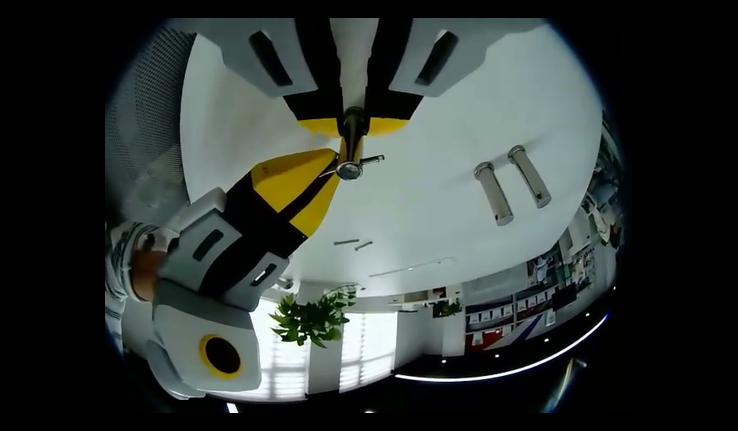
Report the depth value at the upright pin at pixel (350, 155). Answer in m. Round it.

0.09 m

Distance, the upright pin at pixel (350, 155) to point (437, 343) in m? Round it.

5.82 m

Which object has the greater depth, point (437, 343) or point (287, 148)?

point (437, 343)

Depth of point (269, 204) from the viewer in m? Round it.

0.08 m

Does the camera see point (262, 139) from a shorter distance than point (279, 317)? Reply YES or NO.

YES

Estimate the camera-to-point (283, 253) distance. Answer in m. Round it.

0.10 m

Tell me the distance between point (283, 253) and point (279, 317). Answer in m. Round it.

0.81 m

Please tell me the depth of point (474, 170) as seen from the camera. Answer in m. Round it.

0.15 m

